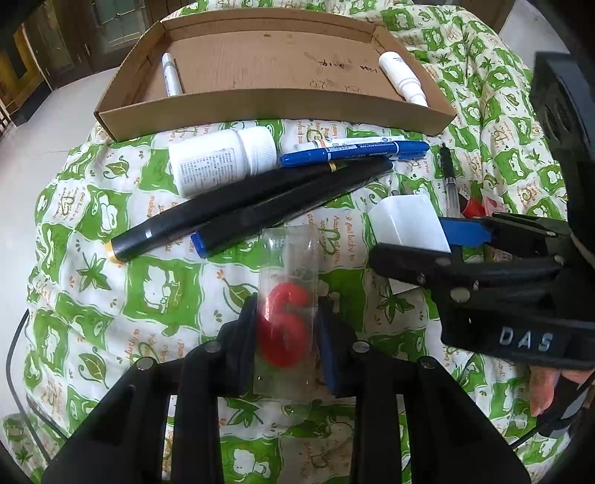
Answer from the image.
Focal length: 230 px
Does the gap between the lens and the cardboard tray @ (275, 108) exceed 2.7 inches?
yes
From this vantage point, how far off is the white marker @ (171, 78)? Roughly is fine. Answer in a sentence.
From the look of it, the white marker @ (171, 78) is 6 inches from the camera.
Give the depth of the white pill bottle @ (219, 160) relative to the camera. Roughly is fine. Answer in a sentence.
The white pill bottle @ (219, 160) is at a depth of 4 inches.
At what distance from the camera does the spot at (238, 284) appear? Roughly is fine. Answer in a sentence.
The spot at (238, 284) lies at roughly 5 inches from the camera.
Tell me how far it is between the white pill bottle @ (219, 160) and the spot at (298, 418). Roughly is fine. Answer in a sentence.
The Euclidean distance from the white pill bottle @ (219, 160) to the spot at (298, 418) measures 6 inches.
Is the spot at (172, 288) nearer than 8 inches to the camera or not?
yes
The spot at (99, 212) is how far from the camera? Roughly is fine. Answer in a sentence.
The spot at (99, 212) lies at roughly 4 inches from the camera.
